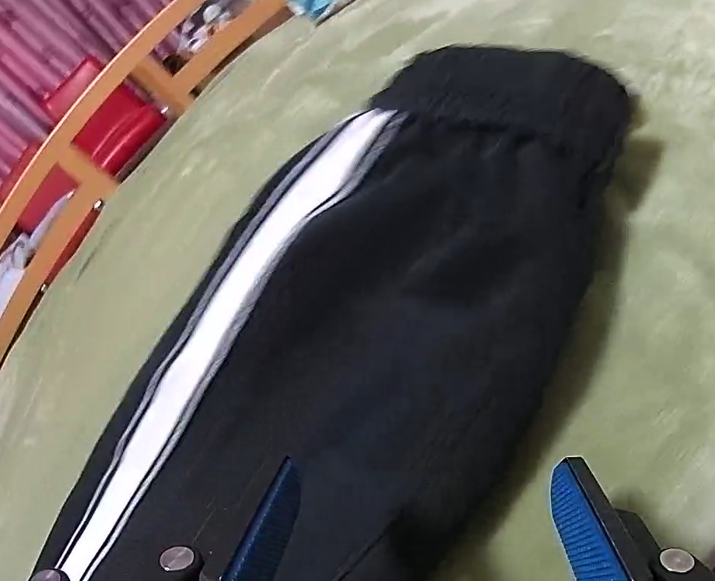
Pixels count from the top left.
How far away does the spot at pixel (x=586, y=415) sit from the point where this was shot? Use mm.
Roughly 146 millimeters

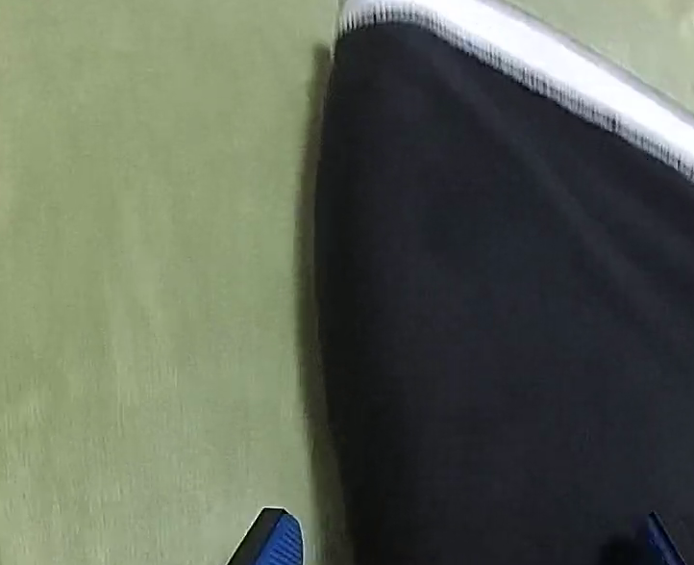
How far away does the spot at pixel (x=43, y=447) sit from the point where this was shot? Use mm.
Roughly 127 millimeters

